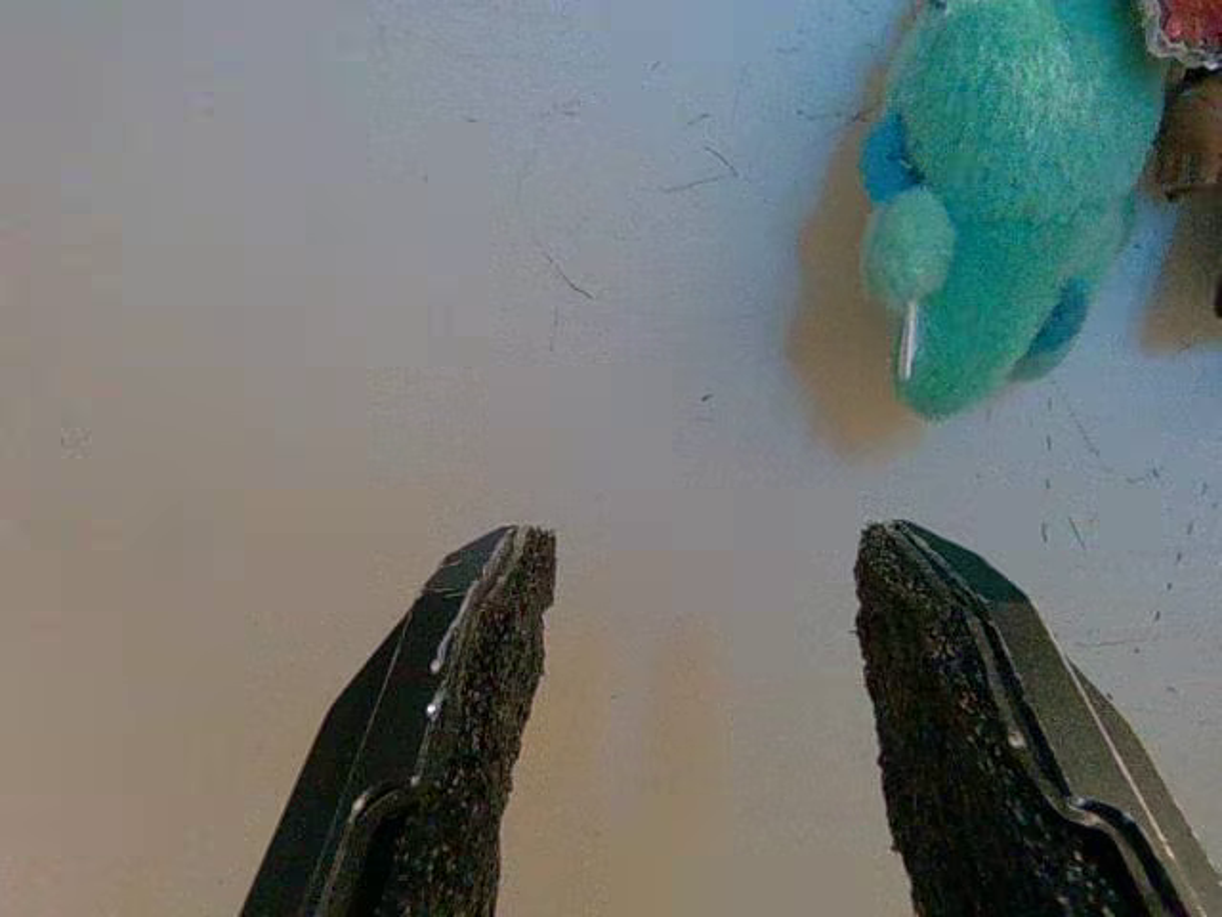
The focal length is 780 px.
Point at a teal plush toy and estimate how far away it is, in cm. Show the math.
Pixel: (1003, 157)
Edges: (863, 158), (1125, 236)
Size in the image = sqrt((1125 - 863)^2 + (236 - 158)^2) = 273 px
Physical size: about 4.8 cm
Distance = focal length * physical size / size in the image = 780 * 4.8 / 273 = 13.7 cm
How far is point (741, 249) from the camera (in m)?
0.18
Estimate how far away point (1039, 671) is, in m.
0.07
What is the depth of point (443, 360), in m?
0.19
